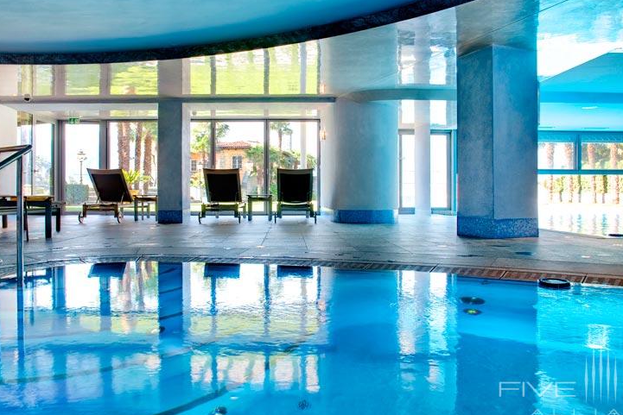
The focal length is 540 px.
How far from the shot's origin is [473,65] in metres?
8.07

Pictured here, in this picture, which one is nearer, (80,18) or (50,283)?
(50,283)

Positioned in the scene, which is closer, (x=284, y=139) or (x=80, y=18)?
(x=80, y=18)

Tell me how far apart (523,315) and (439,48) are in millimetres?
5357

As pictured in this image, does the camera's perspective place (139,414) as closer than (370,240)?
Yes

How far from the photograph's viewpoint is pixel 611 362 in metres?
2.66

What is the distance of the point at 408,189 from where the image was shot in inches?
724

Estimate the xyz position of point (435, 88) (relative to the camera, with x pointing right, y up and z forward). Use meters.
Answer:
(2.51, 2.43, 11.07)

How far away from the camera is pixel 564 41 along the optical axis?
7678 millimetres

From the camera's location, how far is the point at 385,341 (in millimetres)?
3030

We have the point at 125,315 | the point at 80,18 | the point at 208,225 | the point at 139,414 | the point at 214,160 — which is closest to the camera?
the point at 139,414

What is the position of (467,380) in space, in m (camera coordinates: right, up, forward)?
(0.69, -0.76, 2.44)

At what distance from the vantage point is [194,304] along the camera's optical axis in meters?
3.89

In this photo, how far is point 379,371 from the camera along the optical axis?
2.54 metres

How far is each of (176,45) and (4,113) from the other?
6.65m

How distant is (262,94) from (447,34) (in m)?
5.57

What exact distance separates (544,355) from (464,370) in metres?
0.51

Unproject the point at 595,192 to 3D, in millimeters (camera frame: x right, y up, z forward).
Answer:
(11108, 586, 21528)

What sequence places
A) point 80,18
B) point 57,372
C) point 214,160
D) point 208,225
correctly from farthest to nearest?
point 214,160
point 208,225
point 80,18
point 57,372

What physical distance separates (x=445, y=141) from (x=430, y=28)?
11966mm

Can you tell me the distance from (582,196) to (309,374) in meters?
22.2

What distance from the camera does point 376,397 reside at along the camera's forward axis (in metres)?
2.24

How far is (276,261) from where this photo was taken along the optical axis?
18.7 feet
